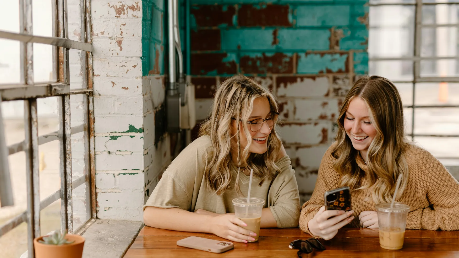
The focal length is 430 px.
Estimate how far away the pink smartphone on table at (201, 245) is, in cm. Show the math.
Edges: (179, 240), (232, 248)
Physical size ~ 16.7 cm
Size in pixels = sqrt((232 - 179)**2 + (248 - 240)**2) = 54 px
Distance = focal length * physical size / size in pixels = 430 * 16.7 / 54 = 133.0 cm
